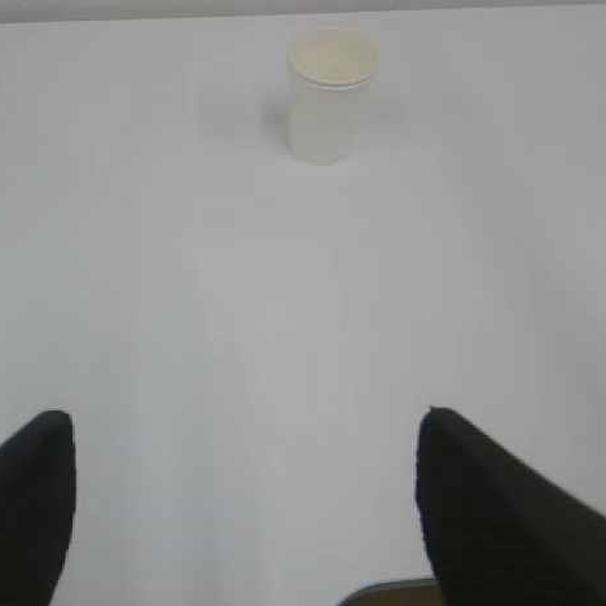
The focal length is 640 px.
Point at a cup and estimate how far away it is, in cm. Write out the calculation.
Position in the image: (333, 61)
Endpoints: (332, 29), (332, 163)
Apparent span = 163 - 29 = 134 px
Actual span ≈ 10.3 cm
Distance from the camera = focal length · actual span / apparent span = 640 · 10.3 / 134 = 49.2 cm
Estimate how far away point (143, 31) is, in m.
0.653
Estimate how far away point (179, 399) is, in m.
0.390
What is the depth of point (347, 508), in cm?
35.0
